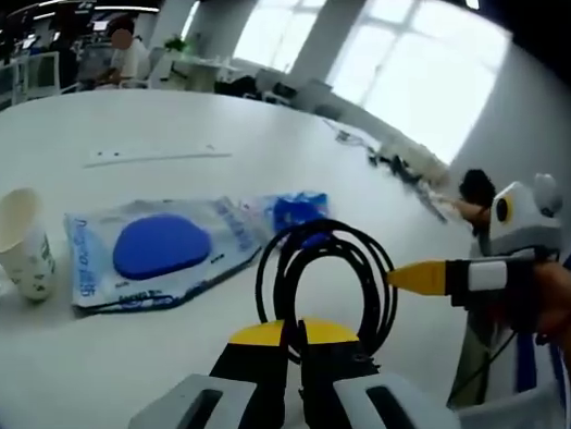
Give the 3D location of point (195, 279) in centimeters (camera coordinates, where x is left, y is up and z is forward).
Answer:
(8.7, -6.2, 20.4)

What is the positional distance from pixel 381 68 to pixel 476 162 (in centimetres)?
139.8

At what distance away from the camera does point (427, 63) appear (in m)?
1.625

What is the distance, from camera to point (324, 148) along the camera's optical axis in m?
0.785

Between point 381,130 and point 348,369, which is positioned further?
point 381,130

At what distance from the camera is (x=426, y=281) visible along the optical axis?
14.1 cm

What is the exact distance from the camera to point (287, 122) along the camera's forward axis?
89.6 centimetres

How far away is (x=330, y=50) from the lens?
91.02 inches

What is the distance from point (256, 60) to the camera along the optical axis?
10.443ft

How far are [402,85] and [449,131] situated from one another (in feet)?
2.211

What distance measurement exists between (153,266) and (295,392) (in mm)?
174

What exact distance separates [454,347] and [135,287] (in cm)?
45.4

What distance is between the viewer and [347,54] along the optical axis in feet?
7.261

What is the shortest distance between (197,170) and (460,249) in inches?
32.46

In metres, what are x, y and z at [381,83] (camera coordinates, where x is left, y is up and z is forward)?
(-1.023, 1.419, 2.044)

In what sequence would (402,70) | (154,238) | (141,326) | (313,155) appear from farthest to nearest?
1. (402,70)
2. (313,155)
3. (154,238)
4. (141,326)

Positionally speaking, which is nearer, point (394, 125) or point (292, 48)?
point (394, 125)

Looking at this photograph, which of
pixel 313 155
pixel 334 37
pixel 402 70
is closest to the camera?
pixel 313 155

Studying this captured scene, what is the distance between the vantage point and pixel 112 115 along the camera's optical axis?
420mm

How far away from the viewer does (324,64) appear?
7.938ft

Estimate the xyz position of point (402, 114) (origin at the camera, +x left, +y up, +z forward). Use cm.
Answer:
(-118.4, 101.8, 196.9)

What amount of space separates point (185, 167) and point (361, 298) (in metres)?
0.344

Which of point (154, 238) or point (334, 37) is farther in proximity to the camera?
point (334, 37)
